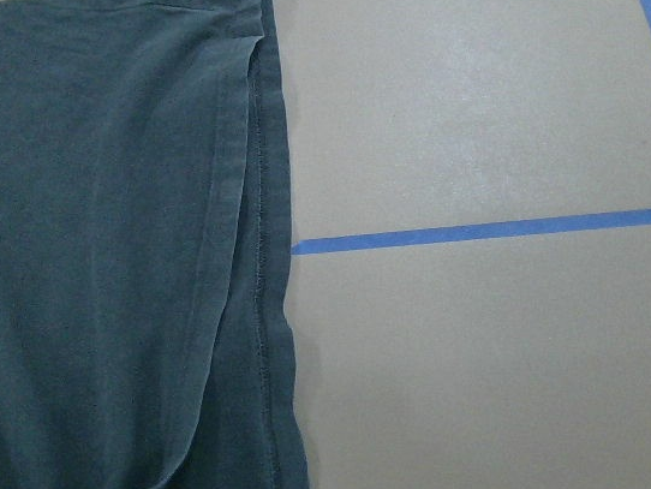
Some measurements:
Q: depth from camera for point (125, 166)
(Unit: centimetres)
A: 38.6 cm
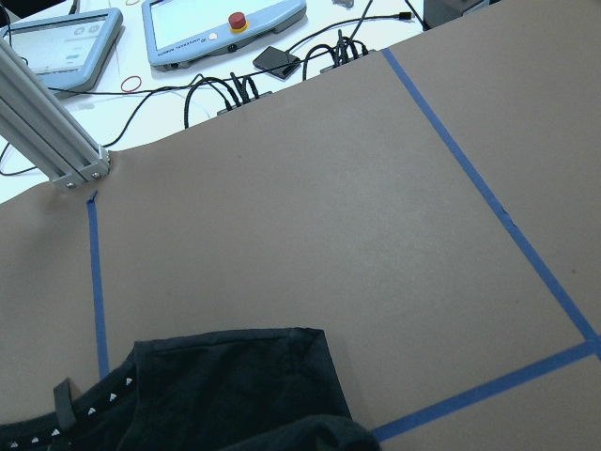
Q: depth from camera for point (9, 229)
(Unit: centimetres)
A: 51.9 cm
